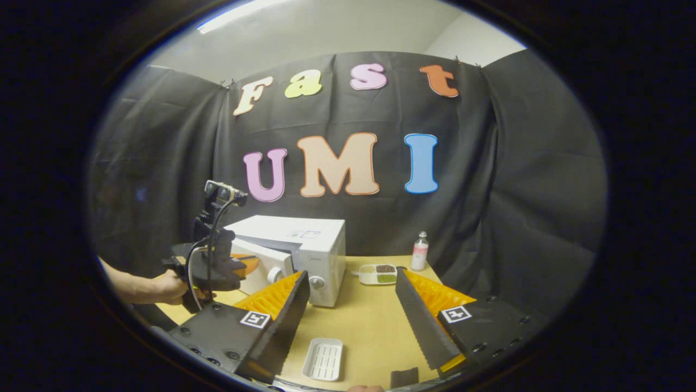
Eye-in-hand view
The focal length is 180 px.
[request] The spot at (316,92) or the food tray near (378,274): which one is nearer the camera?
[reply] food tray near (378,274)
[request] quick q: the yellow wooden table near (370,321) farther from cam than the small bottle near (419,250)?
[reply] nope
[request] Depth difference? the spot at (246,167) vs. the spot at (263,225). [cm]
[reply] 24.3
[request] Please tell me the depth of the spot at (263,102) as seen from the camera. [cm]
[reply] 77.1
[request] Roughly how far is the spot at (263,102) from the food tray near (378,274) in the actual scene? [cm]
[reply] 116.0
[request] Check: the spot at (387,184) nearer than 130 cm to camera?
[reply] yep
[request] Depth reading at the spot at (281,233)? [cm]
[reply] 50.5
